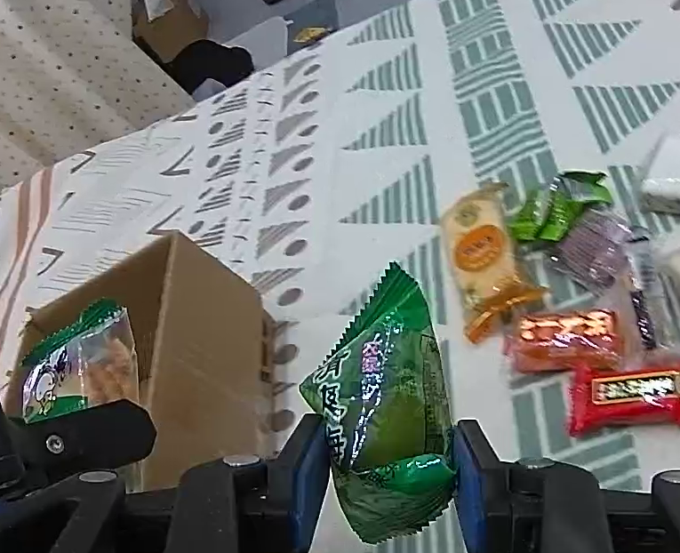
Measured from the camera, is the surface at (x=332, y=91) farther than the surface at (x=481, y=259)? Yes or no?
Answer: Yes.
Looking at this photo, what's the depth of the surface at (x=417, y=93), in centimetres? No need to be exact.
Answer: It's about 52 cm away.
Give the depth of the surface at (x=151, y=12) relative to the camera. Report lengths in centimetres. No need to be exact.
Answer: It's about 204 cm away.
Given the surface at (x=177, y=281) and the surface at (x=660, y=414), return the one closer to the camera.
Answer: The surface at (x=660, y=414) is nearer.
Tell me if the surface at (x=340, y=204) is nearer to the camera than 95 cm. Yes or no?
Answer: Yes.
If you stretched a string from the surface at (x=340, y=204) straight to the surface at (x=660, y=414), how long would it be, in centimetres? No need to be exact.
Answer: I'd say 28 cm.
